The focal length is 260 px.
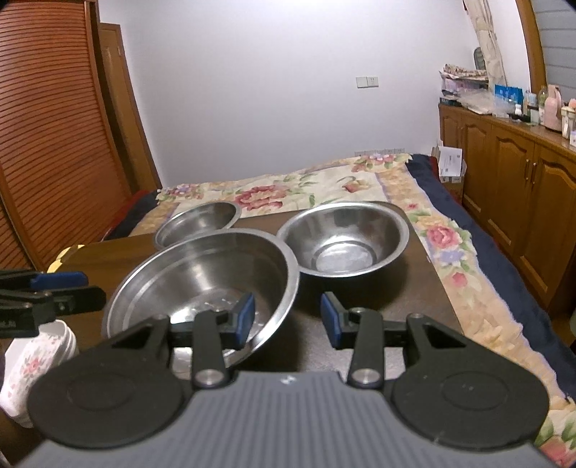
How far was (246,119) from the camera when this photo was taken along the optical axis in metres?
1.882

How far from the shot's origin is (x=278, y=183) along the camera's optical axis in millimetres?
1273

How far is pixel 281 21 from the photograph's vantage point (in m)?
1.444

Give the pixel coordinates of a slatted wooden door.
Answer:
[54, 144]

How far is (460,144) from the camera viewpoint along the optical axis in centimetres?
145.6

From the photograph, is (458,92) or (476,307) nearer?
(476,307)

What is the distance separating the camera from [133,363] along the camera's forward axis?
56 millimetres

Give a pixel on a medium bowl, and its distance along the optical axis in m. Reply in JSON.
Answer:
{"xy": [344, 239], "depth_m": 0.288}

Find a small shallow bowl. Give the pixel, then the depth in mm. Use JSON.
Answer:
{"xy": [198, 220], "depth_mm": 364}

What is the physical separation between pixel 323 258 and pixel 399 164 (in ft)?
3.461

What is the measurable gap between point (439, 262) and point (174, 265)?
60.8cm

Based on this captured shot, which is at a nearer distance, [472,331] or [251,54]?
[472,331]

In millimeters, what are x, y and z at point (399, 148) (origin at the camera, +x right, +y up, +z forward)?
(853, 697, 1882)

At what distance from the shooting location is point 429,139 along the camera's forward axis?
1797 mm

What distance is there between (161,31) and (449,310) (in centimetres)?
246.4

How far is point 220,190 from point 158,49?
4.897 ft

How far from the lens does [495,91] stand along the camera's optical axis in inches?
44.16

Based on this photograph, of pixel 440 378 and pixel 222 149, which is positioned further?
pixel 222 149

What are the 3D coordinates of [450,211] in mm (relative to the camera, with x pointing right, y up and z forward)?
(540, 89, 784)

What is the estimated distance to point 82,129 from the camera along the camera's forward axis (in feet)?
2.804
